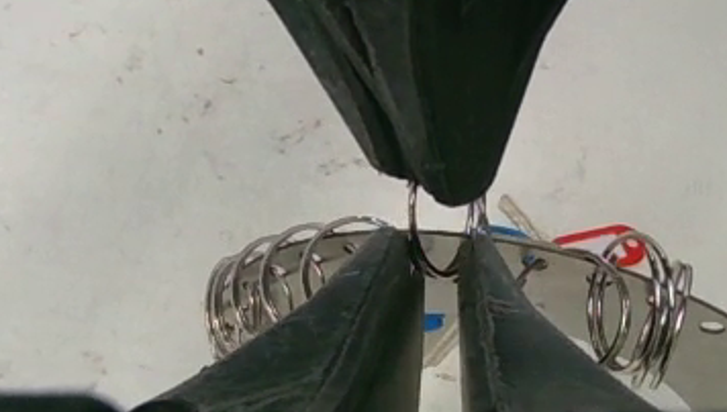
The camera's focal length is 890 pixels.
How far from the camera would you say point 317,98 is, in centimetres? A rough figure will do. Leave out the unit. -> 48
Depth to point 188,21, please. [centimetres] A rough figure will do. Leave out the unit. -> 52
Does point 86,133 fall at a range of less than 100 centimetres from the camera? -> yes
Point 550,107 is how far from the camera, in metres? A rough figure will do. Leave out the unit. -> 0.47
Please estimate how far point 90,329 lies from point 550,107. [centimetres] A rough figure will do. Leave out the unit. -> 25
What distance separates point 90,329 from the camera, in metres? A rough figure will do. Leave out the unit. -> 0.40
